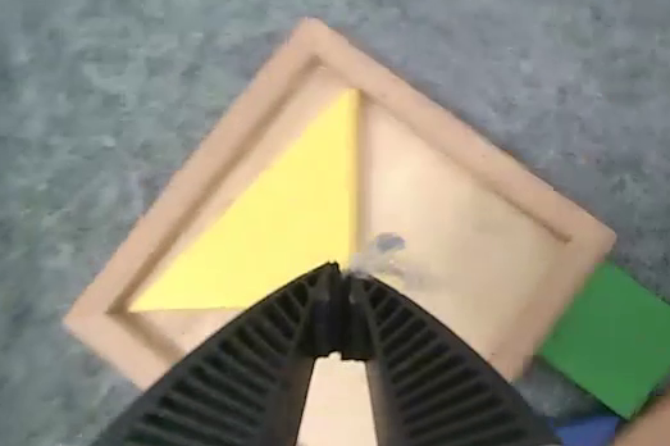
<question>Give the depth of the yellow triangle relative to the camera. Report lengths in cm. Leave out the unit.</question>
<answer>19.4</answer>
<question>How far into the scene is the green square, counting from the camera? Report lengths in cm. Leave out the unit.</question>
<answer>17.8</answer>
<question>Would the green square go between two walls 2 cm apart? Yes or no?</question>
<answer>no</answer>
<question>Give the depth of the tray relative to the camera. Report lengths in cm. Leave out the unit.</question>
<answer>19.6</answer>
